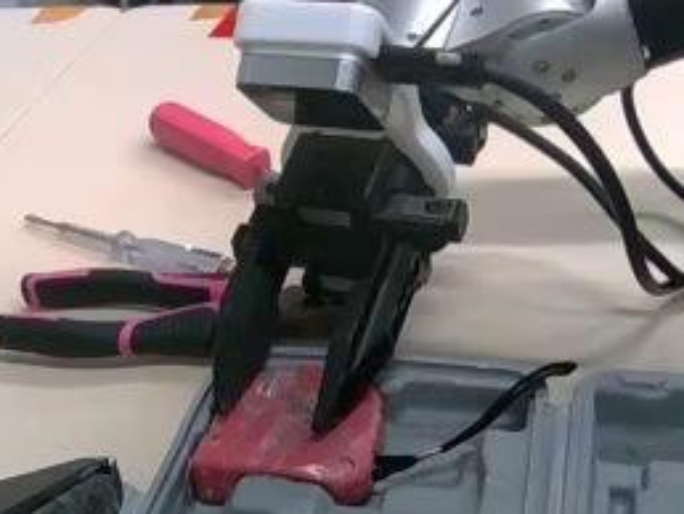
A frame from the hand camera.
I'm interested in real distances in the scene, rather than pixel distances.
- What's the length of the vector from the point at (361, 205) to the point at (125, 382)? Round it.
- I'd say 11 centimeters.
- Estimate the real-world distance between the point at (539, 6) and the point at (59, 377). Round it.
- My estimate is 22 centimeters.
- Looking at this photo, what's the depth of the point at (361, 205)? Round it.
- About 36 centimeters from the camera.
